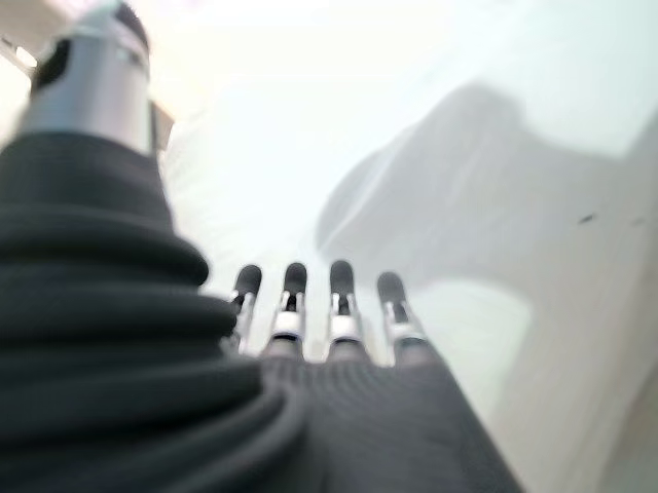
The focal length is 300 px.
1. depth from camera for the white cloth at x=432, y=185
Report lengths in mm. Tell me briefly.
257 millimetres from the camera.
2. Check: the surface at x=459, y=230 nearer than 100 millimetres to camera? (Y/N)
N.
3. please estimate depth for the surface at x=367, y=227
Report lengths in mm. Answer in a sentence.
The camera is 267 millimetres from the surface at x=367, y=227.
4. Quick one: depth of the surface at x=450, y=271 (mm)? Tell me briefly.
255 millimetres or so.
